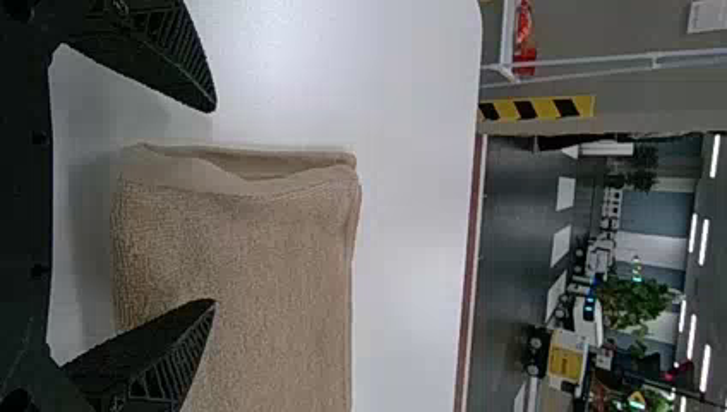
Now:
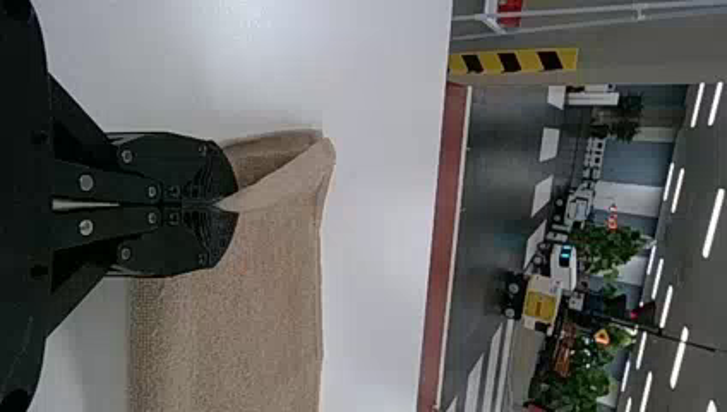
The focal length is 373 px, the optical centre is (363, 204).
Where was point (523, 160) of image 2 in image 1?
[540, 209]
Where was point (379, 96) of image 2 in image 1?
[414, 123]
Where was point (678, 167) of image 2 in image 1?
[701, 218]
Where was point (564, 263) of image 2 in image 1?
[589, 317]
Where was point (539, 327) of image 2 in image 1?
[565, 386]
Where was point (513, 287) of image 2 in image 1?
[535, 342]
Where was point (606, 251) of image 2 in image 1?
[632, 305]
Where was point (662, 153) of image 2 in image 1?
[683, 204]
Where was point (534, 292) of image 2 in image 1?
[558, 348]
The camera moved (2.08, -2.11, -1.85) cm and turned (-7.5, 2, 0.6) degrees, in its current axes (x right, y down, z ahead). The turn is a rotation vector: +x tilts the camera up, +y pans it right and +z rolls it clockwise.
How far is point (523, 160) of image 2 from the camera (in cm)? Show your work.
Same point in image 1: (540, 209)
Lens distortion: small
With the camera's turn undone = (540, 209) rotated by (7.5, -2, -0.6) degrees = (525, 158)
Disparity in x = 525 - 523 = 2 px, too small to triangulate
Estimated depth ~ 518.3 cm
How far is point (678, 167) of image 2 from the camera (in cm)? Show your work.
Same point in image 1: (701, 218)
Lens distortion: small
With the camera's turn undone = (701, 218) rotated by (7.5, -2, -0.6) degrees = (679, 166)
Disparity in x = 679 - 678 = 1 px, too small to triangulate
Estimated depth ~ 1029.7 cm
